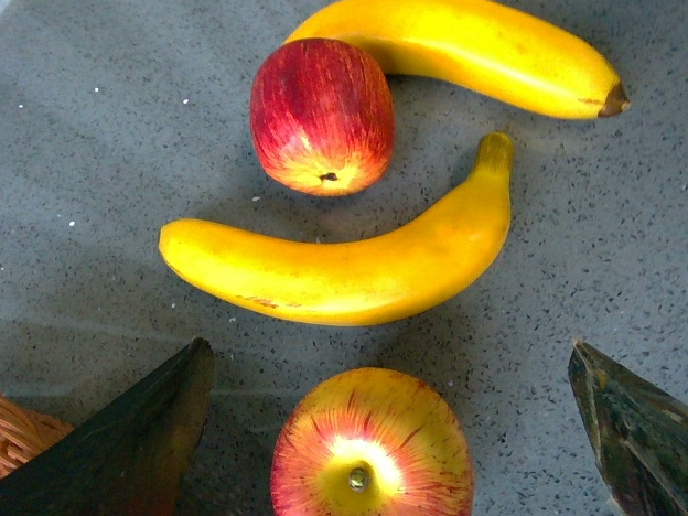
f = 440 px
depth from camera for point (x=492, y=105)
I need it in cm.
That's 23.3 centimeters.
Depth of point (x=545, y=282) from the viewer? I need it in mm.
It's 201 millimeters away.
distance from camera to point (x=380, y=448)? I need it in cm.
About 14.1 centimeters.
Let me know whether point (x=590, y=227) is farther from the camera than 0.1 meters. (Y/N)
Y
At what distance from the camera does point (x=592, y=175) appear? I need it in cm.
20.8 centimeters from the camera.
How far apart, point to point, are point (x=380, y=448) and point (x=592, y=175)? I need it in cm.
roughly 16.1 centimeters
